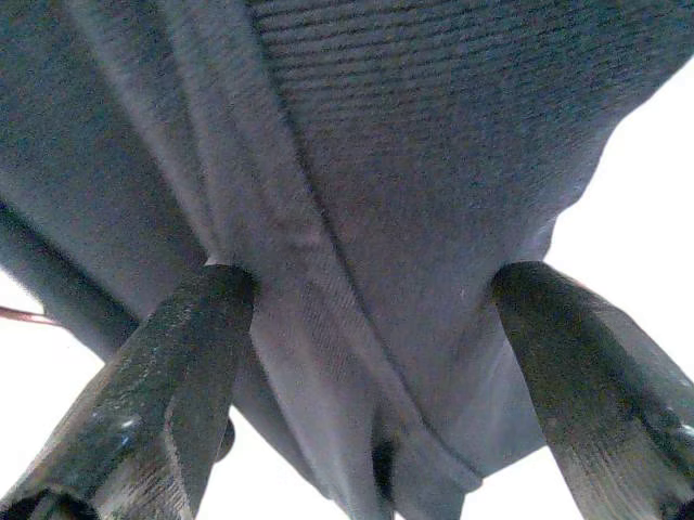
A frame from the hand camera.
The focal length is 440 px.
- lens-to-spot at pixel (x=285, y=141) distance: 6.8 cm.
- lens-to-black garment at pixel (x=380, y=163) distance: 7.3 cm.
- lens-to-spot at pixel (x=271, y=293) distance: 9.7 cm.
